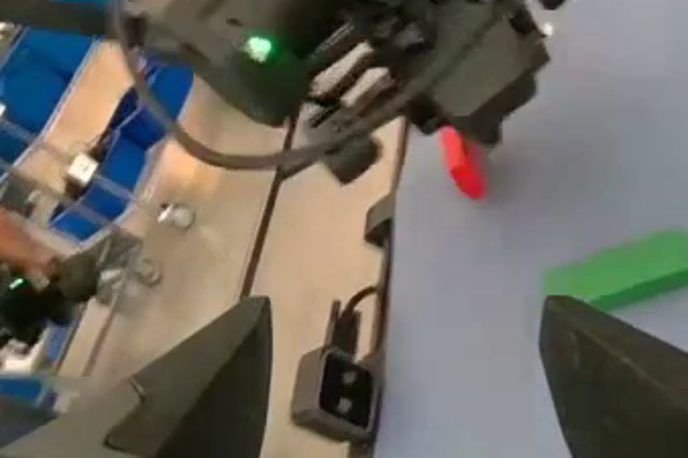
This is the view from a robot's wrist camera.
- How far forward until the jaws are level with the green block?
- 18.0 centimetres
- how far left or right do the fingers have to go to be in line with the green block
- 13.0 centimetres right
